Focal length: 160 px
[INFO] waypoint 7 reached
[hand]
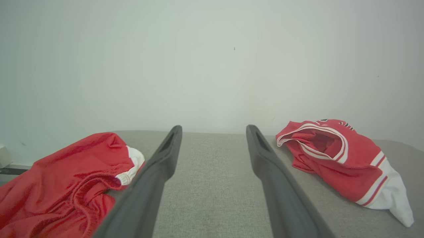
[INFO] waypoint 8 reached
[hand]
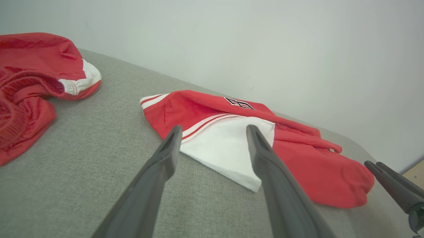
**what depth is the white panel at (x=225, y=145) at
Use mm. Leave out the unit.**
236

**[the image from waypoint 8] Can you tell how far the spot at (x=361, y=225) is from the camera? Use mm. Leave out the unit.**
250

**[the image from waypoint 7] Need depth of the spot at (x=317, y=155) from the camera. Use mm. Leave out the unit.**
305

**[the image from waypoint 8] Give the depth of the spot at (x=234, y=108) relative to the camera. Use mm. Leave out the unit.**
272

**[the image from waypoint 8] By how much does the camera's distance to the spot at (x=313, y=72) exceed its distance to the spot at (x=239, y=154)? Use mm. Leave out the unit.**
378

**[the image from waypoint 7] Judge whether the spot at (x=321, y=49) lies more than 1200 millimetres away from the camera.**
no

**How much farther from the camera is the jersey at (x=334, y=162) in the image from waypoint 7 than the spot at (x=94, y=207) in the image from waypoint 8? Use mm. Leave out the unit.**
133

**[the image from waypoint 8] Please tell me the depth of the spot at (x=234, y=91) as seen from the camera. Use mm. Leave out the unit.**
635

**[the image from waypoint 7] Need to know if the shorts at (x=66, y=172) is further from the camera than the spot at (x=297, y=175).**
no

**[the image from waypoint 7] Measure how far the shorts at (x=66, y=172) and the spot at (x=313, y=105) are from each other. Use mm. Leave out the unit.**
763

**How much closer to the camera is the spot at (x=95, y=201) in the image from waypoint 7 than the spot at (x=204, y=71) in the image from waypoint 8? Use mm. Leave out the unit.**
357

